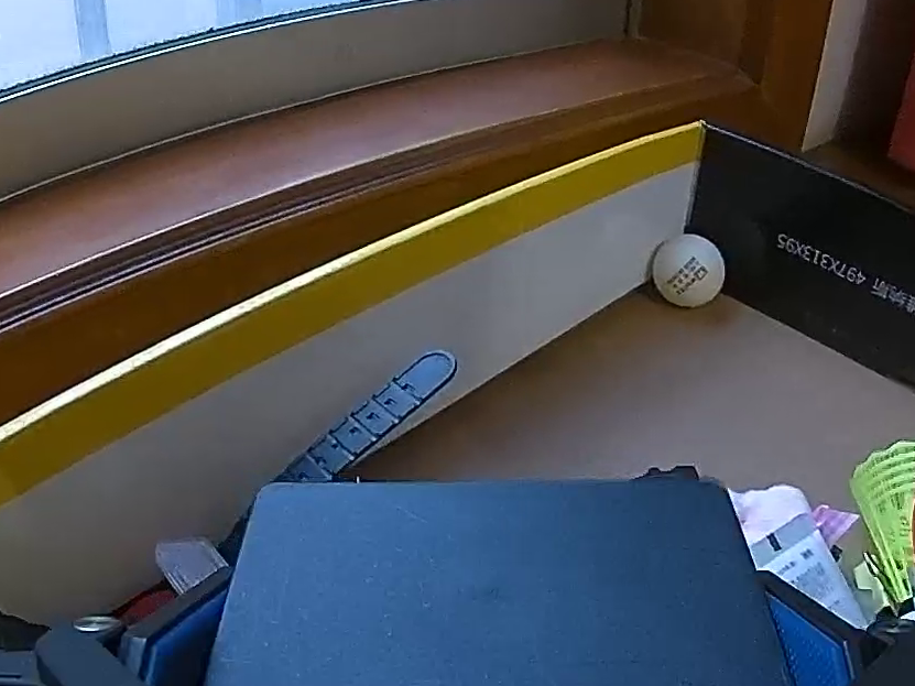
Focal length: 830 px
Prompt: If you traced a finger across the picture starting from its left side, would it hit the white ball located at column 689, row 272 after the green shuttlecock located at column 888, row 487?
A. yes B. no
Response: B

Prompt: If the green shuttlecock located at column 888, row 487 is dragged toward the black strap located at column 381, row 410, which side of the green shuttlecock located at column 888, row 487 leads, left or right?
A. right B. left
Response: B

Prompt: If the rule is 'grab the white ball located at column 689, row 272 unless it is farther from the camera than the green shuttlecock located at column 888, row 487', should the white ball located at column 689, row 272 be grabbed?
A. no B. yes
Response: A

